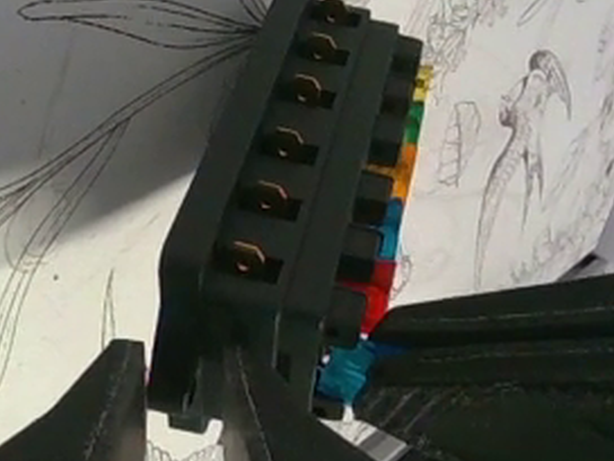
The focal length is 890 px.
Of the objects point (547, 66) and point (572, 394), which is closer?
point (572, 394)

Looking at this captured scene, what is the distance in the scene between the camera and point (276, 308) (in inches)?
5.60

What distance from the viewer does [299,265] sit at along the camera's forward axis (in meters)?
0.149

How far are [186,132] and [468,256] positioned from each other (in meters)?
0.267

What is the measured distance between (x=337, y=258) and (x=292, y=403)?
45mm

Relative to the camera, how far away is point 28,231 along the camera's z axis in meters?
0.177

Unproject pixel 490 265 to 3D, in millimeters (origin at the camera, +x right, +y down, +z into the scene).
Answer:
(98, 19, 498)

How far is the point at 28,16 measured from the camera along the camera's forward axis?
15.5 cm

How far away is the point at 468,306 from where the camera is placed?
0.149 m

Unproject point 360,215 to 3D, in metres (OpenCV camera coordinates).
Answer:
(0.010, -0.003, 0.171)

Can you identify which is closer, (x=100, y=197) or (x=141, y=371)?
(x=141, y=371)

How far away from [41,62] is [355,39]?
68mm

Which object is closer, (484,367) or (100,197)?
(484,367)

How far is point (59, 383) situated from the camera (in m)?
0.207

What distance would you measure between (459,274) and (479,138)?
85 mm

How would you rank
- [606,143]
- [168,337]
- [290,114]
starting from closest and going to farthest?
[168,337] < [290,114] < [606,143]

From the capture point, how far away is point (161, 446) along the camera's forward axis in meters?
0.263

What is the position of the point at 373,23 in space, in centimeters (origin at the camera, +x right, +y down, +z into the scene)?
(1.4, -4.6, 20.1)

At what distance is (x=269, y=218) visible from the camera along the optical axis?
0.505ft

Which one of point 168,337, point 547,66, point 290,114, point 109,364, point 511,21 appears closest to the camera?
point 109,364

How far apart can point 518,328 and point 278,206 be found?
0.149 feet

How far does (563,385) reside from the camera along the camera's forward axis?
135mm

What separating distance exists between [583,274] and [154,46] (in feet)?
2.039
